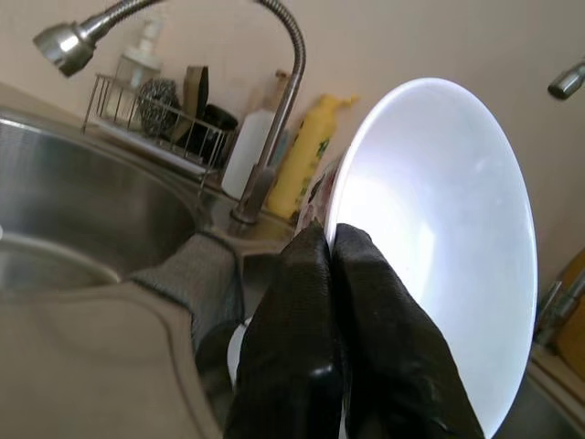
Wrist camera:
> Report the point-to-point distance between the spot at (83, 312) and the white bowl at (439, 238). [centimetres] Number only.
20.2
> the depth at the spot at (148, 219) (centimetres)? Number only.
47.6
> Looking at this photo, what's the depth of the white bowl at (439, 238) (centimetres)? Number only.
18.2
> How far from the spot at (42, 256) is the spot at (148, 219) (centimetres)? Number only.
14.6
